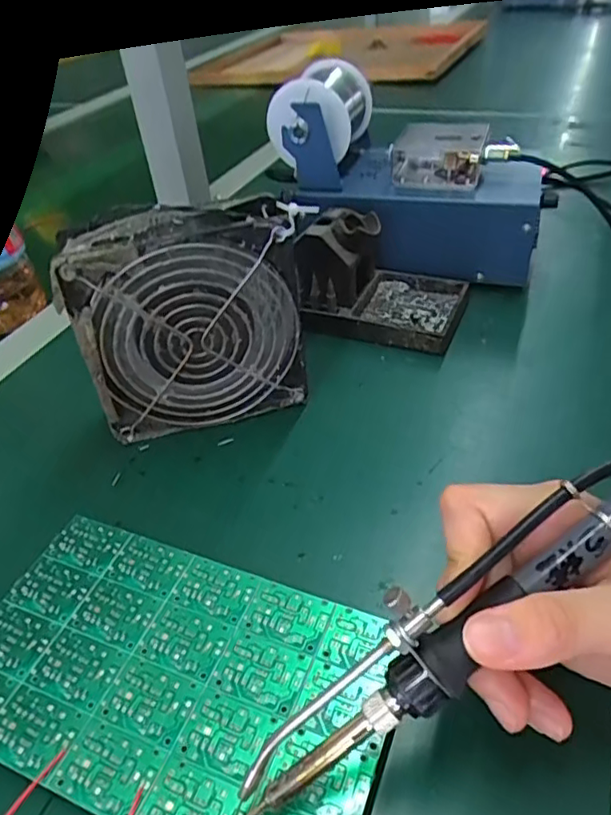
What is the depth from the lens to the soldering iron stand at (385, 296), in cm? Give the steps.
Edges: (295, 260), (468, 296)
Real size parallel to the image plane ≈ 12.7 cm
Size in pixels = √((468 - 295)² + (296 - 260)²) = 177 px
Focal length ≈ 600 px
Depth = focal length × real size / size in pixels = 600 × 12.7 / 177 = 43.1 cm
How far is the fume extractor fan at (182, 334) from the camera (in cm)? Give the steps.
Edges: (53, 302), (299, 302)
Real size parallel to the image plane ≈ 14.0 cm
Size in pixels = 299 - 53 = 246 px
Depth = focal length × real size / size in pixels = 600 × 14.0 / 246 = 34.1 cm
